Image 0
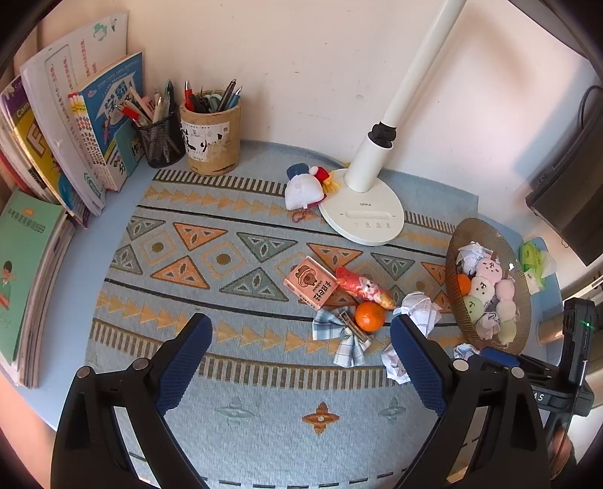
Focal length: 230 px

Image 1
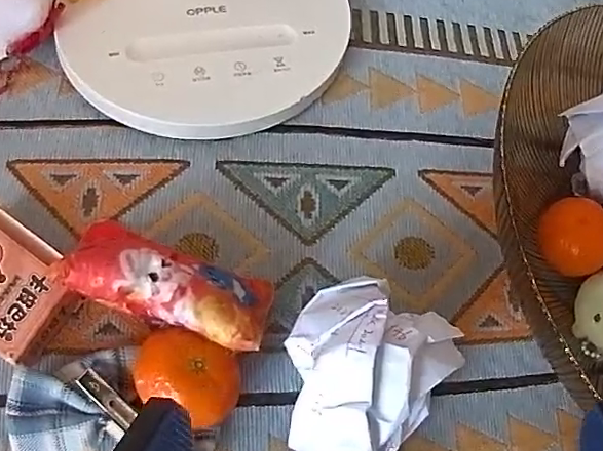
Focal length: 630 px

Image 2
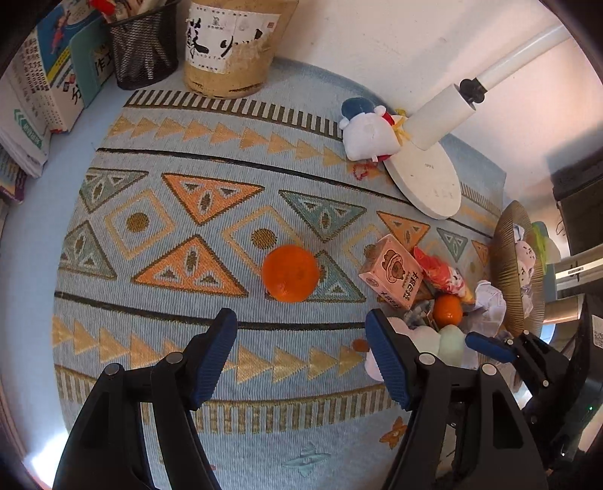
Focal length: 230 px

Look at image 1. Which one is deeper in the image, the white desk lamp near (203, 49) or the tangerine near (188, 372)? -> the white desk lamp
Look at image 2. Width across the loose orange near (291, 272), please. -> 3.9 cm
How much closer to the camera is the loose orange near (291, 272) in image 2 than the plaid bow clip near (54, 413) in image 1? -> 6.6 cm
